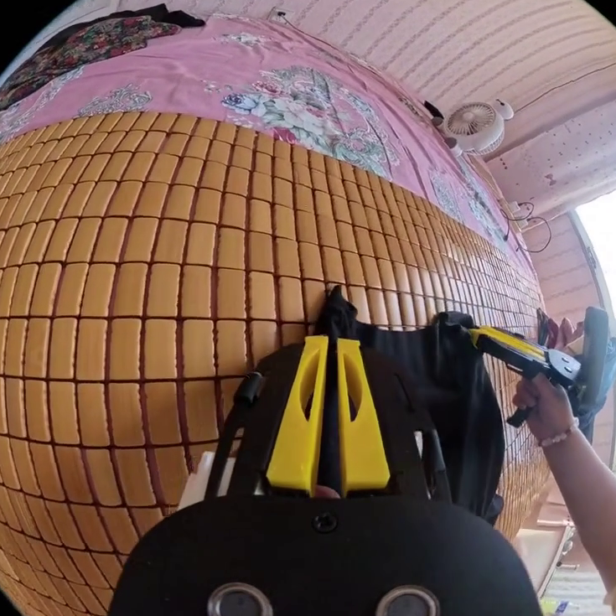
Figure out whether the surface at (501, 219) or the surface at (370, 453) is nearer the camera.
the surface at (370, 453)
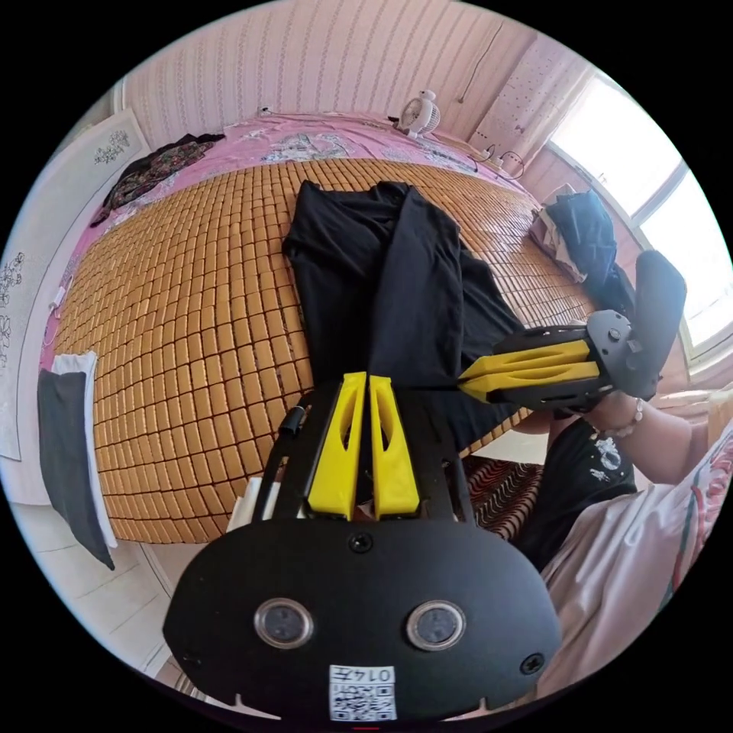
Figure out whether the surface at (190, 305) or the surface at (283, 201) is nearer the camera.
the surface at (190, 305)
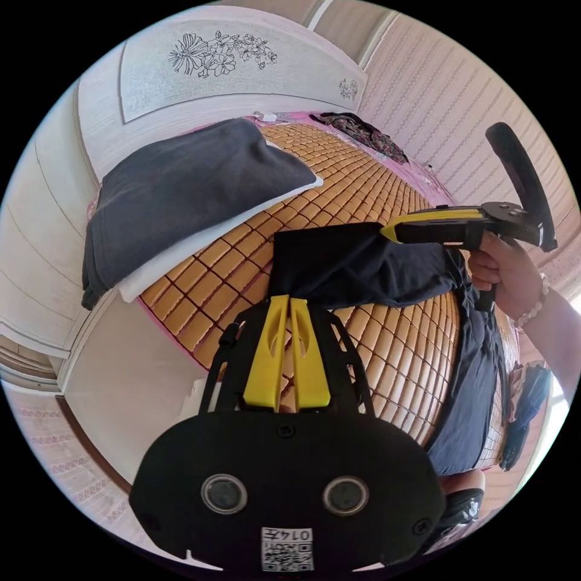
Figure out whether the surface at (171, 380) or the surface at (223, 173) is nearer the camera.
the surface at (171, 380)
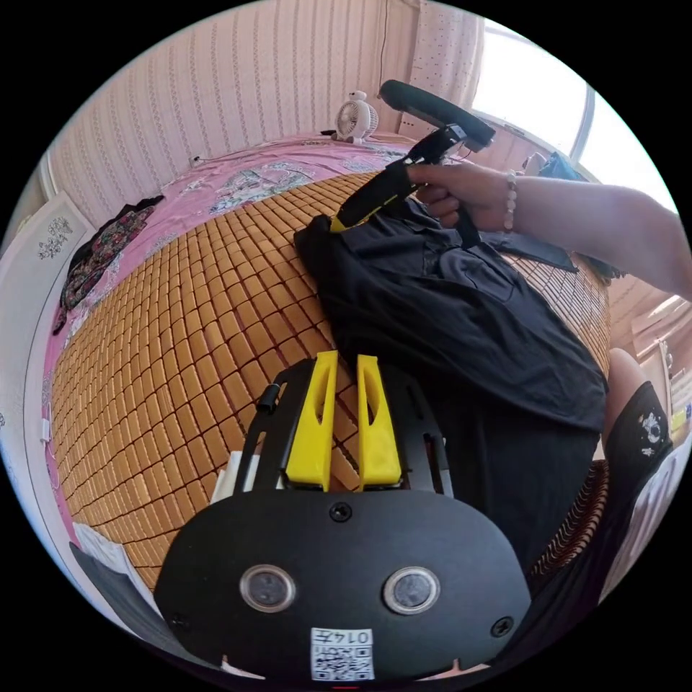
Figure out whether the surface at (212, 418) or the surface at (427, 271) is nearer the camera.
the surface at (212, 418)
